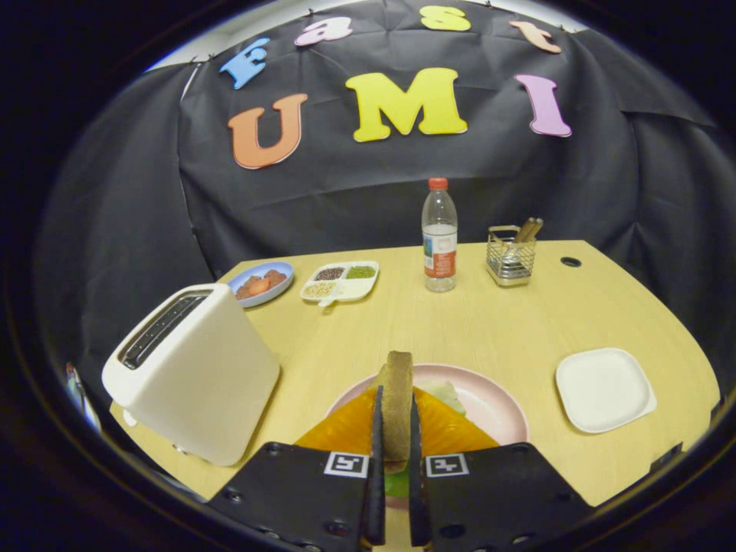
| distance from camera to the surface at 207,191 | 77.7 cm |
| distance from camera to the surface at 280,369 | 33.0 cm |
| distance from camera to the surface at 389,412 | 10.2 cm |
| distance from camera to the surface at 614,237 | 57.8 cm |
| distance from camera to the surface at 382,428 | 9.0 cm |
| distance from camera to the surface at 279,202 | 79.3 cm |
